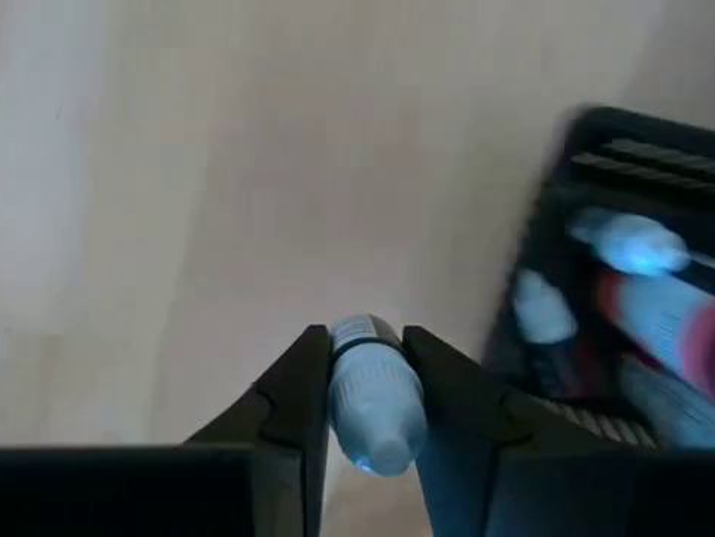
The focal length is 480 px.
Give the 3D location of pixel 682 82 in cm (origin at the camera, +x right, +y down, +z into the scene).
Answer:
(11.3, -6.5, 17.5)

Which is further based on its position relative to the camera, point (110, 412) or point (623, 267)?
point (110, 412)

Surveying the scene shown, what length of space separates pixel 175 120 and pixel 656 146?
0.174 m

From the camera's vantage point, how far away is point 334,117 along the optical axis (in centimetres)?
18.4

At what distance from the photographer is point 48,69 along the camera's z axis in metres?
0.185

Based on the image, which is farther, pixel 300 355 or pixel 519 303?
pixel 519 303

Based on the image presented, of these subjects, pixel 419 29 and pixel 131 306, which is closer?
pixel 419 29

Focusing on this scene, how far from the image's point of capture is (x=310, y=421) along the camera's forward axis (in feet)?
0.213

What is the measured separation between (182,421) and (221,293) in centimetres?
6.5

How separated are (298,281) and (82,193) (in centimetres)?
9.9

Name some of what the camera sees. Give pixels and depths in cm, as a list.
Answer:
- tiny white-capped bottle (368, 402): 7.7 cm

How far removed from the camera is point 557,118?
0.590ft

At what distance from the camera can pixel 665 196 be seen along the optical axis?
17.4 centimetres

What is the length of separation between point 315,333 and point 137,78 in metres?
0.145

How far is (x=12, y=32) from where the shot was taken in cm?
18.3

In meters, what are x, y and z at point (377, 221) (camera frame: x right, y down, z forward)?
(0.008, -0.018, 0.192)

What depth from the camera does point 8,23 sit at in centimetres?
18.2

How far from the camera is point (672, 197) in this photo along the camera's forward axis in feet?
0.571
